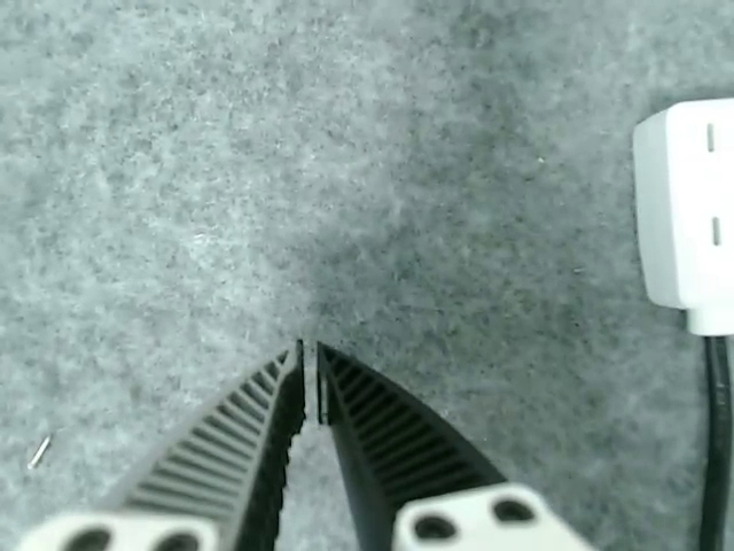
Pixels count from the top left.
1. Please compare pixel 203,66 and pixel 686,141 and say which is nearer to the camera. Tell me briefly.
Pixel 686,141 is the nearer one.
2. what is distance between pixel 484,91 and pixel 321,462
Give it in millimeters. Tell me briefly.
They're about 111 millimetres apart.
3. What is the true 3D distance from pixel 203,66 to pixel 298,260? Give it in millimeters. Tell me briefly.
That's roughly 61 millimetres.
